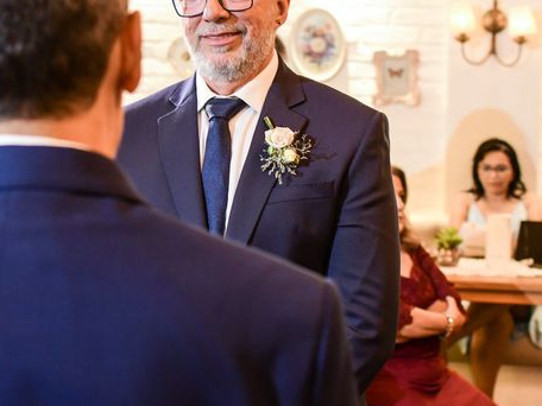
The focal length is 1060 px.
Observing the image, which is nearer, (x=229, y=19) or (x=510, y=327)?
(x=229, y=19)

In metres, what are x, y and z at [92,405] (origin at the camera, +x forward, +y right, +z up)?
(0.78, -0.13, -0.15)

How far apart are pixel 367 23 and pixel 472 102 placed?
832 mm

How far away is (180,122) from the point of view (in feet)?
6.44

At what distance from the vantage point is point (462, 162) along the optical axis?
21.8ft

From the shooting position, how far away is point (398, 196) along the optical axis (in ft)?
15.4

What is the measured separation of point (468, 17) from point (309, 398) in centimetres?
590

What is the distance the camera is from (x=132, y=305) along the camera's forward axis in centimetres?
78

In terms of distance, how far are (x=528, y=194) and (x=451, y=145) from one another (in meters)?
0.61

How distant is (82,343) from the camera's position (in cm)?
78

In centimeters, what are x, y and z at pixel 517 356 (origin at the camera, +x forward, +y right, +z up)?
(541, 124, -77)

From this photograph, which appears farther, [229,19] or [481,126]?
[481,126]

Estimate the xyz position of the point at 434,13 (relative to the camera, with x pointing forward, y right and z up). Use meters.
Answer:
(6.70, 1.03, 1.20)

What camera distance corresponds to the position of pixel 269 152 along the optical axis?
1.88 metres

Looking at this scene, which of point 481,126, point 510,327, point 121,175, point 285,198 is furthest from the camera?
point 481,126

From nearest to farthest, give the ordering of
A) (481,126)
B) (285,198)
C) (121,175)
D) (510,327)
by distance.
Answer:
(121,175) < (285,198) < (510,327) < (481,126)

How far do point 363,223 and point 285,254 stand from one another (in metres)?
0.15

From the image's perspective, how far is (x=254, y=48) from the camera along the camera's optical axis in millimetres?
1966

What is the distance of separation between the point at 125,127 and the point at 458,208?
176 inches

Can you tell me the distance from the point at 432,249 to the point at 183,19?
3747 millimetres

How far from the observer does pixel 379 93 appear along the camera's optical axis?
678 centimetres

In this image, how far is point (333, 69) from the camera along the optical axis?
22.2 ft

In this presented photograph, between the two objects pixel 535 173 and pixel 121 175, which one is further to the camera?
pixel 535 173
